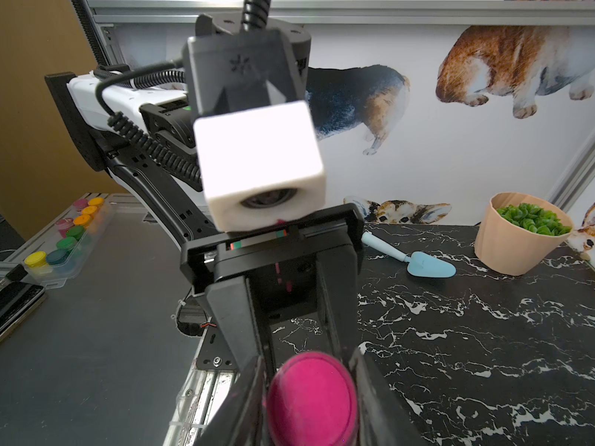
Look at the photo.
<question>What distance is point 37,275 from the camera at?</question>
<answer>around 522 millimeters</answer>
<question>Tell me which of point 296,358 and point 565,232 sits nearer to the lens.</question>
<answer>point 296,358</answer>
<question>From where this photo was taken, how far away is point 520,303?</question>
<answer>around 449 millimeters</answer>
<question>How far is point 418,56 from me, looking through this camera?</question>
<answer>around 463 millimeters</answer>
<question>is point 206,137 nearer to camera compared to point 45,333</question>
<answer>yes</answer>
